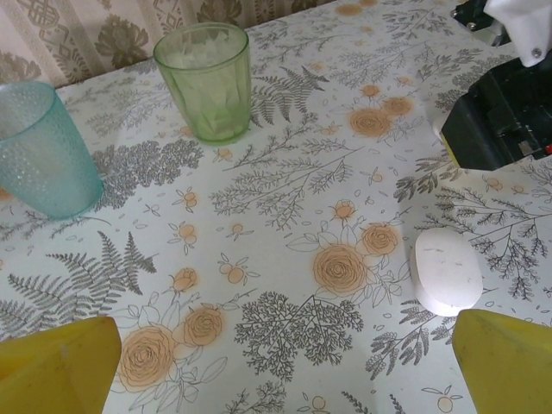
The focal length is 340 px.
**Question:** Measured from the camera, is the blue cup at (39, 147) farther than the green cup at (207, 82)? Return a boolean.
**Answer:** false

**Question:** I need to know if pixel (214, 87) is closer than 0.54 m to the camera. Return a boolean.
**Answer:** true

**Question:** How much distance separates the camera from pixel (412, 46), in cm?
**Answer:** about 43.6 cm

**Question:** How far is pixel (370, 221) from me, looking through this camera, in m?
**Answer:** about 0.276 m

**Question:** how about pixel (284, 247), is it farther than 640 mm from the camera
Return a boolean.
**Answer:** false

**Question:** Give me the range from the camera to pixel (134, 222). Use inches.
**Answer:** about 11.5 in

